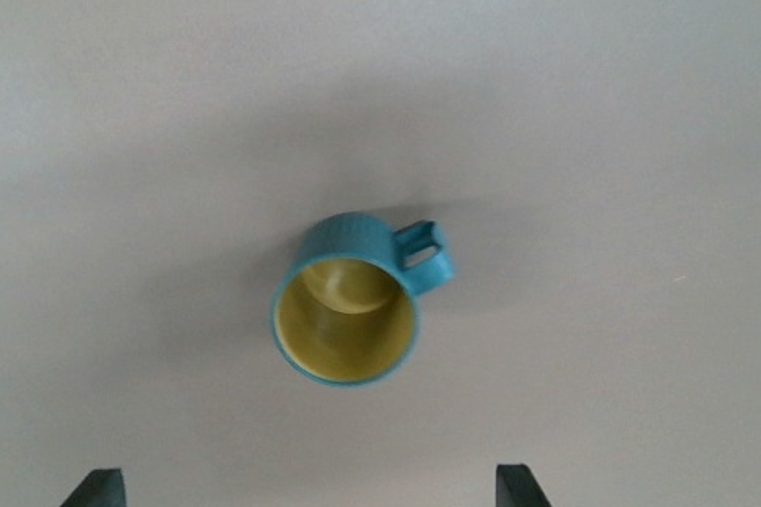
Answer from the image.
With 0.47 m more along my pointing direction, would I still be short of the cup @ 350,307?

No.

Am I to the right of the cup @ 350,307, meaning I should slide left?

No.

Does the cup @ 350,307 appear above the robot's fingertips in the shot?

Yes.

